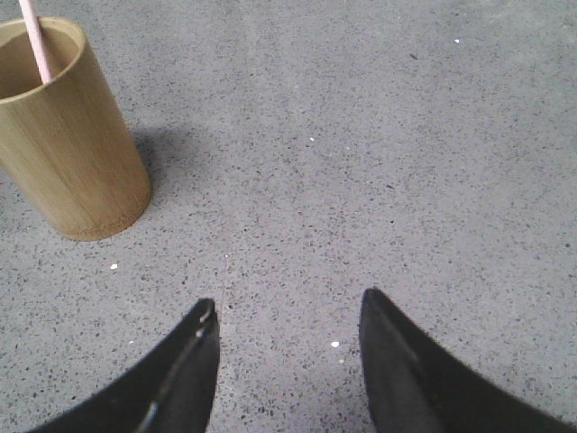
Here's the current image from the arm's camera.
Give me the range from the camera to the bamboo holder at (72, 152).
approximately 26cm

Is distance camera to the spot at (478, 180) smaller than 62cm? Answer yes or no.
yes

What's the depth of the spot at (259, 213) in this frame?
approximately 33cm

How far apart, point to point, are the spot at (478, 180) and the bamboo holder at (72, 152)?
approximately 29cm

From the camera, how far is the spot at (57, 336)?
approximately 28cm

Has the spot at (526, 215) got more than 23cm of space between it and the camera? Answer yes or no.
yes

